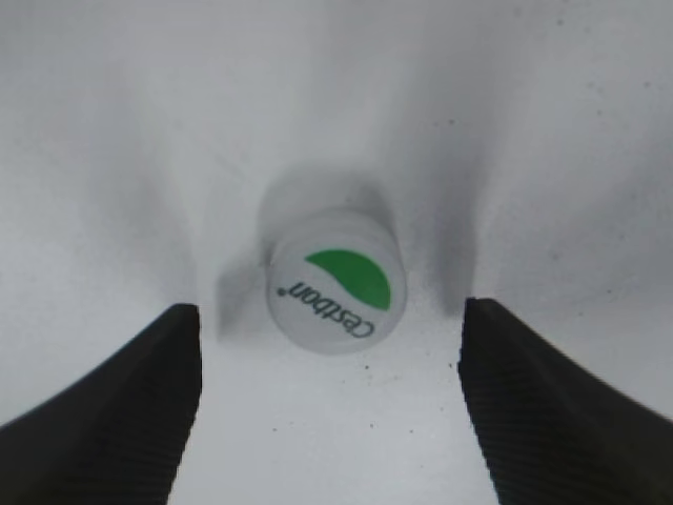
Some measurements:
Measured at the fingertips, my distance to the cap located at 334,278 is 21 mm.
